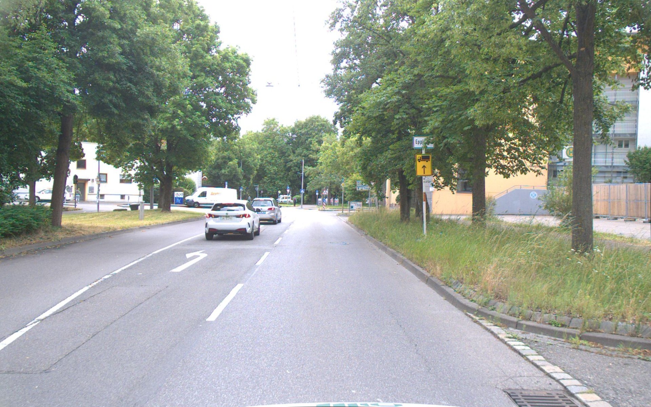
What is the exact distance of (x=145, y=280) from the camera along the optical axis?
10.4 m

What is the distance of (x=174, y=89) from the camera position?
21.3 m

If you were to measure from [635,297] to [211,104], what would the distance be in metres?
34.0

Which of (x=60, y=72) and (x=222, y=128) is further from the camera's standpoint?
(x=222, y=128)

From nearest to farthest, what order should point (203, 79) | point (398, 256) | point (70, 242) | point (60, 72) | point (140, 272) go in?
1. point (140, 272)
2. point (398, 256)
3. point (60, 72)
4. point (70, 242)
5. point (203, 79)

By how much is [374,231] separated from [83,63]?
39.2 feet

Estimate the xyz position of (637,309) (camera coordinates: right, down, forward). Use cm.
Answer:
(349, 119, 622)

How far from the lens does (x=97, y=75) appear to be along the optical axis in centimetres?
1785

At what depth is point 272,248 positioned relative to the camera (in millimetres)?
17375

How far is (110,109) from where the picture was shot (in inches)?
726

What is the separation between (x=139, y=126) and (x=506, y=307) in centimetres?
1578

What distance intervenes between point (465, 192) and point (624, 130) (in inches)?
594

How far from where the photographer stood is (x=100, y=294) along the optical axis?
902 cm

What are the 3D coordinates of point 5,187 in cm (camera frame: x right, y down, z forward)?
(-927, -35, 1558)

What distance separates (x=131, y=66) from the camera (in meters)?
19.0

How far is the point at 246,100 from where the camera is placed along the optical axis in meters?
41.1

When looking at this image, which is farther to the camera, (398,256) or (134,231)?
(134,231)

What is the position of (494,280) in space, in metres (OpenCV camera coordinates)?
(2.38, 1.12, 7.96)

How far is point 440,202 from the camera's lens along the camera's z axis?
51.5 m

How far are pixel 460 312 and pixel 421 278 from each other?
326cm

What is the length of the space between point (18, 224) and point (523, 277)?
14072mm

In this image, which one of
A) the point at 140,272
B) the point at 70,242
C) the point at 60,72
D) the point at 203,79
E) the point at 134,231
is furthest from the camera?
the point at 203,79

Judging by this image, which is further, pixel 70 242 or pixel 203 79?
pixel 203 79
